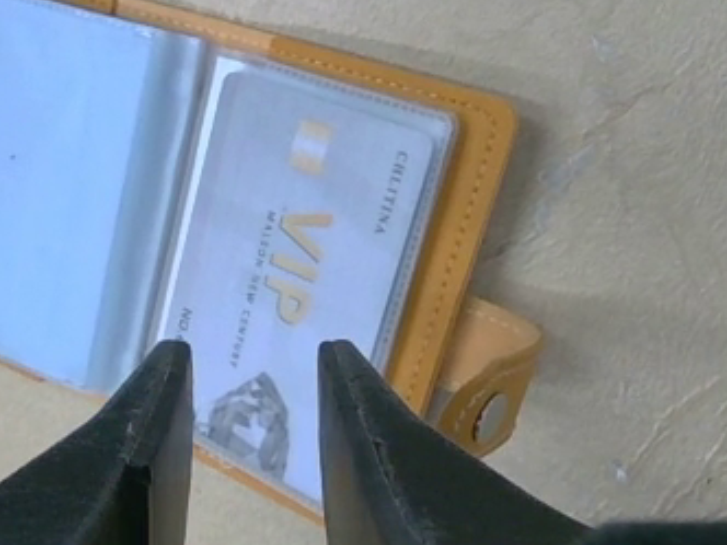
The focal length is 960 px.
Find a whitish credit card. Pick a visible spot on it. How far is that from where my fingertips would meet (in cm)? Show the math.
Where the fingertips would meet: pixel (252, 358), depth ≈ 15.0 cm
Whitish credit card: pixel (318, 152), depth ≈ 20.8 cm
Ahead = object depth − fingertip depth = 20.8 − 15.0 = 5.8 cm
Right of the fingertips ≈ 1.4 cm
Down from the fingertips ≈ -3.9 cm
Straight-line distance = √(ahead² + right² + down²) = √(5.8² + 1.4² + (-3.9)²) = 7.1 cm
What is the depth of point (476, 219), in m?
0.199
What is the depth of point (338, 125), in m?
0.205
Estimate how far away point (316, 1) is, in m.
0.212
